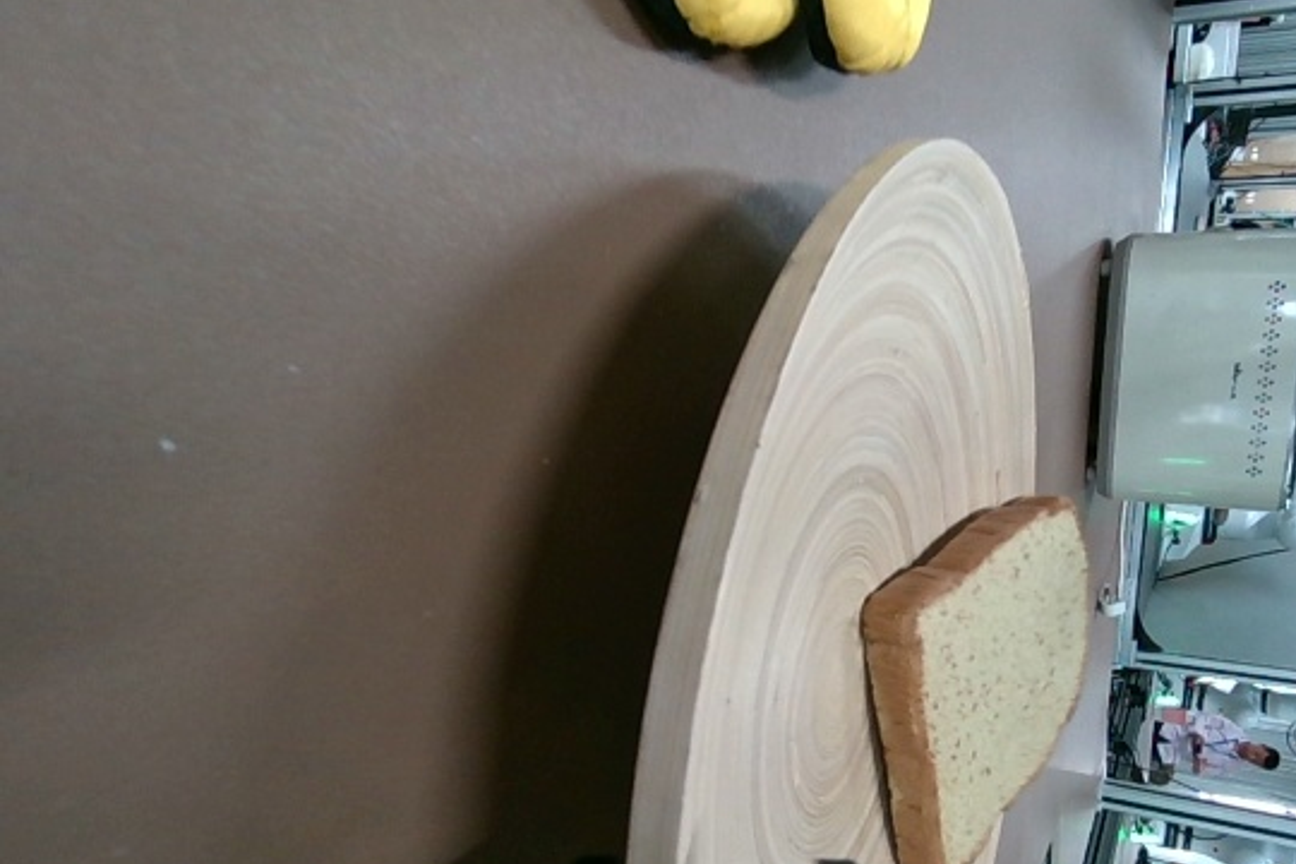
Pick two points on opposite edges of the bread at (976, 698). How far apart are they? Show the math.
Real span ≈ 12.2 cm
Endpoints: (970, 514), (982, 849)
Span in pixels = √((982 − 970)² + (849 − 514)²) = 335 px
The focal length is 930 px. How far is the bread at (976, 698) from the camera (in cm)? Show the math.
Distance from the camera = focal length × real span / span in pixels = 930 × 12.2 / 335 = 33.9 cm
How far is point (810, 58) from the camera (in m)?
0.242
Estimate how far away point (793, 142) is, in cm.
23.7
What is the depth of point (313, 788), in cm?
12.5
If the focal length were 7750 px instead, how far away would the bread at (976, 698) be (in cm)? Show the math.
Distance from the camera = focal length × real span / span in pixels = 7750 × 12.2 / 335 = 282.2 cm
